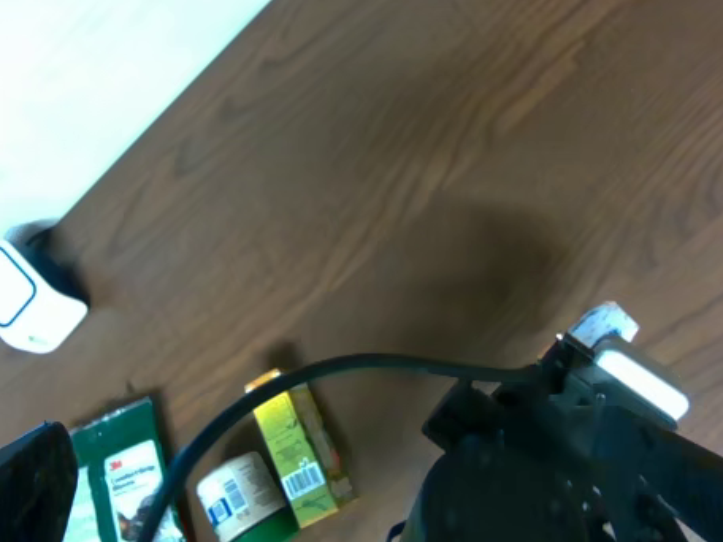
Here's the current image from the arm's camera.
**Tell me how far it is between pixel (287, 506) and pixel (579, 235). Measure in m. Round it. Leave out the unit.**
0.36

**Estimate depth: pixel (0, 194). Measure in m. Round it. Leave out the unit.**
0.59

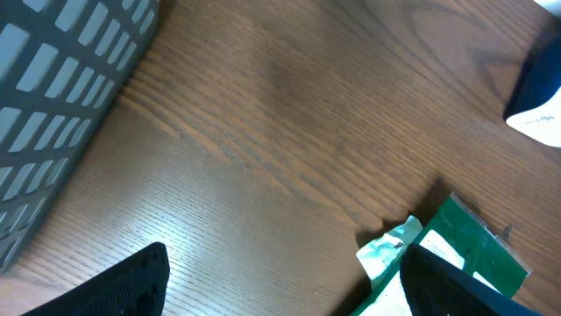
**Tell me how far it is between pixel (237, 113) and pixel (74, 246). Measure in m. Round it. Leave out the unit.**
0.21

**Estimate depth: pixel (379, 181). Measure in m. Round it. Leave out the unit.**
0.32

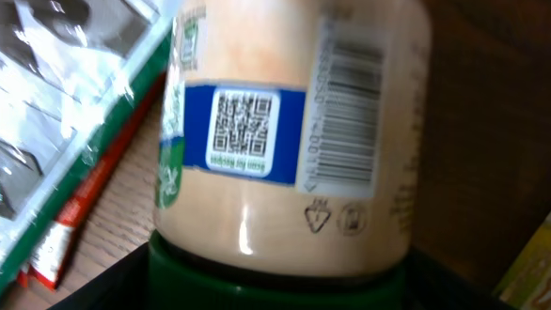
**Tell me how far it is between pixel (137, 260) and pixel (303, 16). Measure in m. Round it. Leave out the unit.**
0.07

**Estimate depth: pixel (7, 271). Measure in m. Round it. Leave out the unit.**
0.10

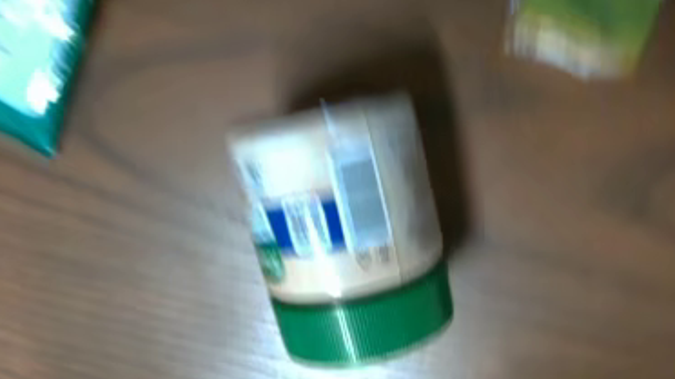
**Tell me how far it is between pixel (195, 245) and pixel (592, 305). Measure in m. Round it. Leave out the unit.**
0.17

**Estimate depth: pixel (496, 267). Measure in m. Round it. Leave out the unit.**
0.24

